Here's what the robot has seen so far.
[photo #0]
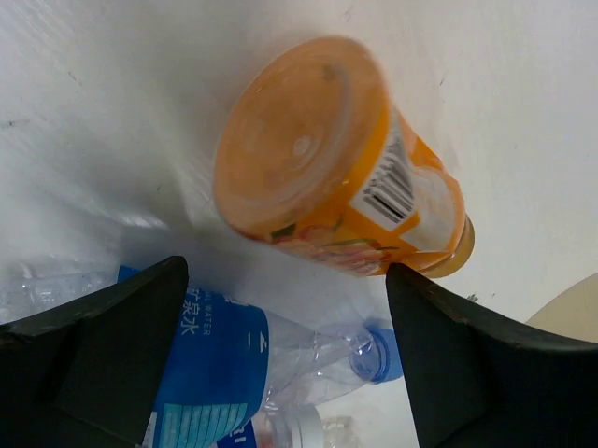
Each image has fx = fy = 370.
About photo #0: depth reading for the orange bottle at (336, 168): 0.086 m
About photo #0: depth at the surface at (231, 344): 0.148 m
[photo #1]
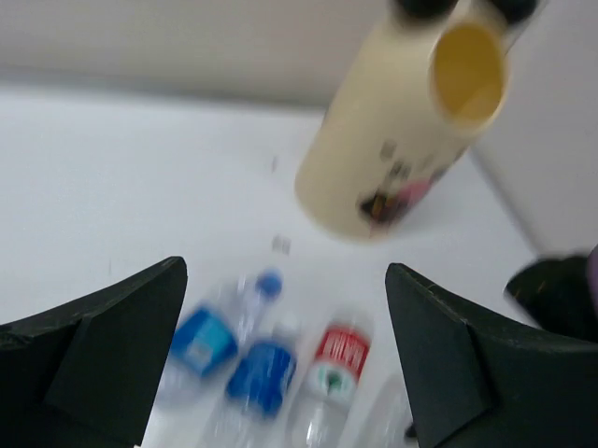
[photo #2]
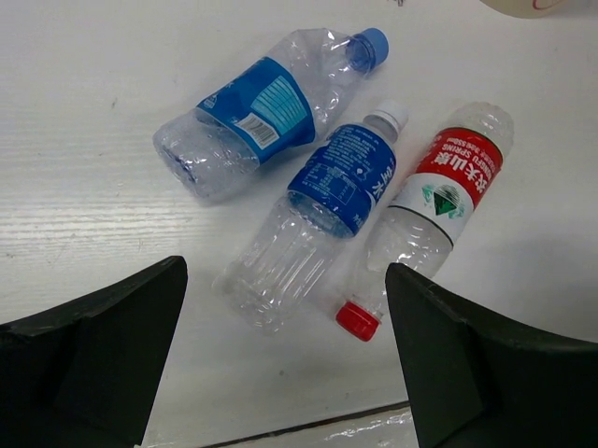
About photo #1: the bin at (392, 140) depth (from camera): 0.453 m
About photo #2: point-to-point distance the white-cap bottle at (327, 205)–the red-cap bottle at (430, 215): 0.084 m
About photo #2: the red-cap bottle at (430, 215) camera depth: 0.281 m
